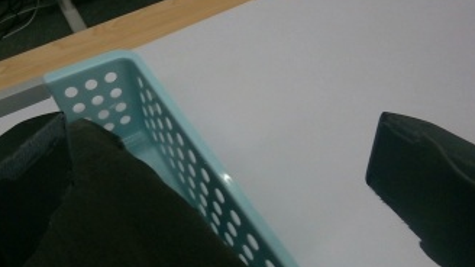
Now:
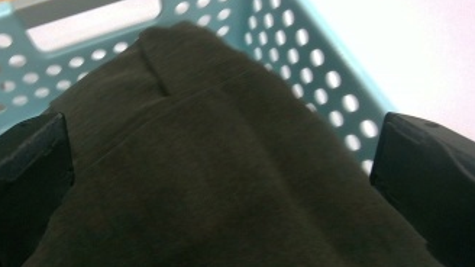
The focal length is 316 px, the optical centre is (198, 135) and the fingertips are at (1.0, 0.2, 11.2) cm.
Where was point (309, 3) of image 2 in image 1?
[166, 97]
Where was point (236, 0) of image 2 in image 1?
[128, 96]
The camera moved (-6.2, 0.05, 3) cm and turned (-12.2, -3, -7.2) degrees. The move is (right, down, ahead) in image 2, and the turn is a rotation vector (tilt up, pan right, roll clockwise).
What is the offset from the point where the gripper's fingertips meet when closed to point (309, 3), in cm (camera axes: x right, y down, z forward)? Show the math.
Match in image 1: (166, 97)
Lens distortion: small
Corrected for the turn = (166, 97) rotated by (12.2, 3, 7.2) degrees = (191, 23)
Disparity in x = 191 − 309 = -118 px
Pixels from centre = 191 − 198 = -7 px
Depth = (focal length × move right − pixels from centre × move ahead) / disparity = (316 × (-6.2) − (-7) × 3) / (-118) = (-1959.2 − (-21)) / (-118) = -1938.2 / (-118) = 16.4 cm
Right of the camera = (x − centre x) × depth / focal length = (309 − 198) × 16.4 / 316 = 5.8 cm
Down from the camera = (y − centre y) × depth / focal length = (3 − 135) × 16.4 / 316 = -6.9 cm
From the fingertips = (right, down, depth) − fingertips = (5.8, -6.9, 16.4) − (1.0, 0.2, 11.2) = (4.8, -7.1, 5.2) cm
Would the fingertips close on that exact spot? no
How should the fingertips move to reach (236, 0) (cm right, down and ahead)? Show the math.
Match in image 1: (128, 96)
Lens distortion: small
Corrected for the turn = (128, 96) rotated by (12.2, 3, 7.2) degrees = (152, 18)
Disparity in x = 152 − 236 = -84 px
Pixels from centre = 152 − 198 = -46 px
Depth = (focal length × move right − pixels from centre × move ahead) / disparity = (316 × (-6.2) − (-46) × 3) / (-84) = (-1959.2 − (-138)) / (-84) = -1821.2 / (-84) = 21.7 cm
Right of the camera = (x − centre x) × depth / focal length = (236 − 198) × 21.7 / 316 = 2.6 cm
Down from the camera = (y − centre y) × depth / focal length = (0 − 135) × 21.7 / 316 = -9.3 cm
From the fingertips = (right, down, depth) − fingertips = (2.6, -9.3, 21.7) − (1.0, 0.2, 11.2) = (1.6, -9.5, 10.5) cm
Would the fingertips close on that exact spot? no
